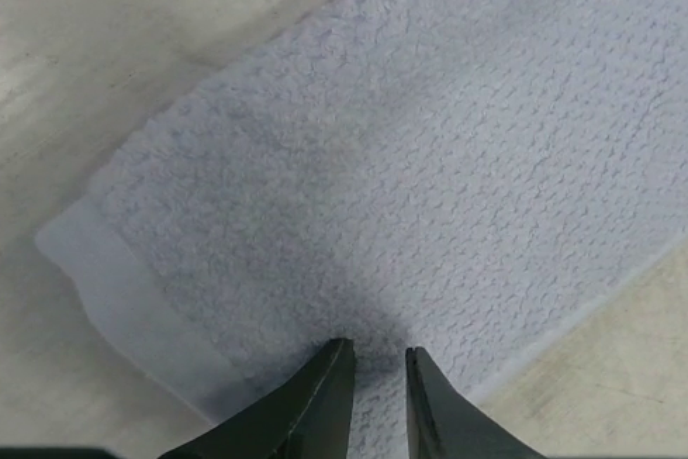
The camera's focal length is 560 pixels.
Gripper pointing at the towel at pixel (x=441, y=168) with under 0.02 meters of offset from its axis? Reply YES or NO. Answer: NO.
